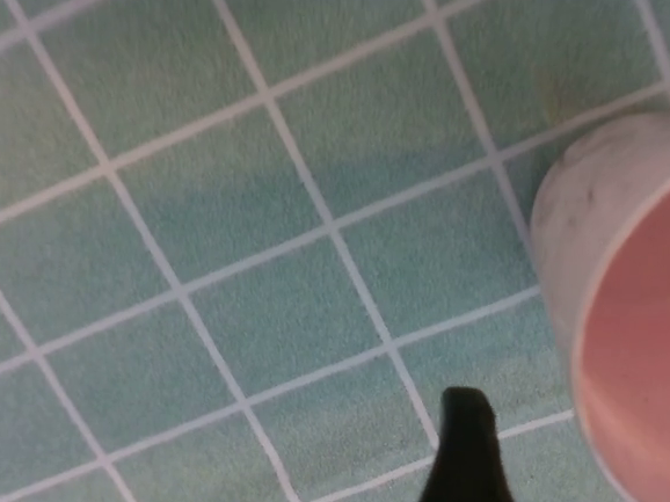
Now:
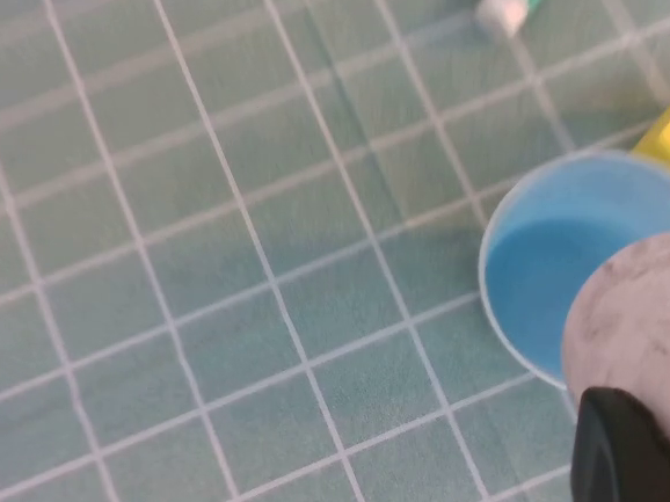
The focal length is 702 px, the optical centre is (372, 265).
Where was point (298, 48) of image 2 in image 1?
out of view
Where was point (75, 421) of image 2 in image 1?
out of view
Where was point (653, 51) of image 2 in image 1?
out of view
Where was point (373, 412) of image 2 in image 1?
[311, 15]
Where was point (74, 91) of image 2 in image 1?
out of view
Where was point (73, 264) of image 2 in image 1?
out of view
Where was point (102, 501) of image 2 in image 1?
out of view
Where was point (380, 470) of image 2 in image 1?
[327, 113]
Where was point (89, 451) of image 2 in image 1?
out of view
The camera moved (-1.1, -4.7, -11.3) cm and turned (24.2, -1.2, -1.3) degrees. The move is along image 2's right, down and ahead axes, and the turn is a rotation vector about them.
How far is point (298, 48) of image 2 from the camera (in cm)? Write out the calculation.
Same point in image 1: out of view, so can't triangulate
Depth ≈ 33.3 cm
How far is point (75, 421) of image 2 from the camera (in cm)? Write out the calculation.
Same point in image 1: out of view, so can't triangulate
Depth ≈ 30.6 cm
